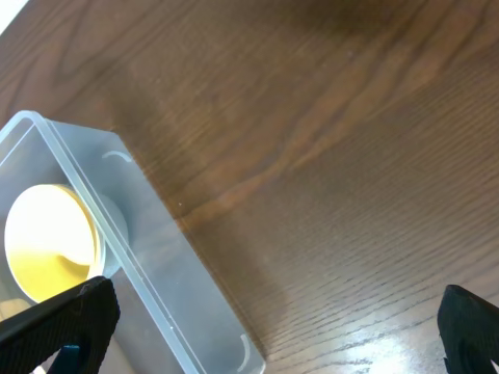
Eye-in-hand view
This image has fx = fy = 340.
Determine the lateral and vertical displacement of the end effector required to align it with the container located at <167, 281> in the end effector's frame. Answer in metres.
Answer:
0.113 m left and 0.168 m down
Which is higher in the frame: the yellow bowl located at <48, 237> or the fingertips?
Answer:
the yellow bowl located at <48, 237>
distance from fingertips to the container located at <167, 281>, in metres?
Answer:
0.292 m
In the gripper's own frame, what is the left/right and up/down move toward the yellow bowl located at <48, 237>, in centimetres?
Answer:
23.0 cm left and 11.7 cm down
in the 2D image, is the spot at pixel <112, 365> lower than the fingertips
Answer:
yes
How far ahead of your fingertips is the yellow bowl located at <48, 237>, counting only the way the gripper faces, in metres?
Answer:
0.213 m
